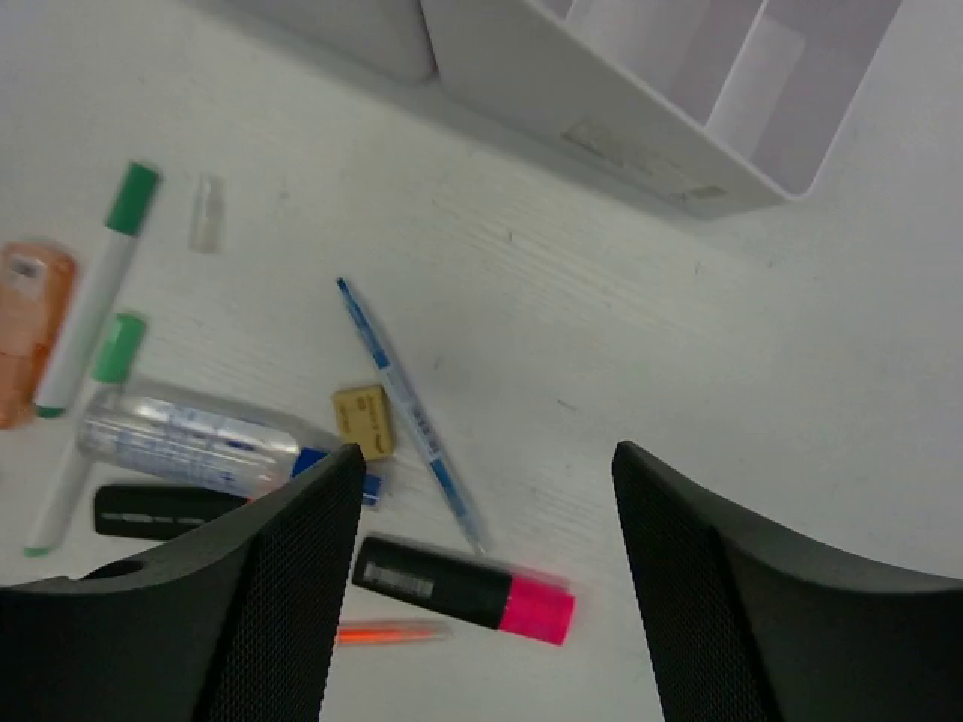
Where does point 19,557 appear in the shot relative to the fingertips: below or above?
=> In the shot, point 19,557 is below the fingertips.
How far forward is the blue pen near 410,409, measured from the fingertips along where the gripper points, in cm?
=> 7.9 centimetres more.
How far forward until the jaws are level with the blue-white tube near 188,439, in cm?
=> 5.9 centimetres or so.
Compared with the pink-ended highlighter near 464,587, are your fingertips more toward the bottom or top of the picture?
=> The fingertips are nearer the top of the picture than the pink-ended highlighter near 464,587.
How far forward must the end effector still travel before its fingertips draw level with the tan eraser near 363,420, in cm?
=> It's 7.0 centimetres.
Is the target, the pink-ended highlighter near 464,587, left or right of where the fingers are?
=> Left for the pink-ended highlighter near 464,587.
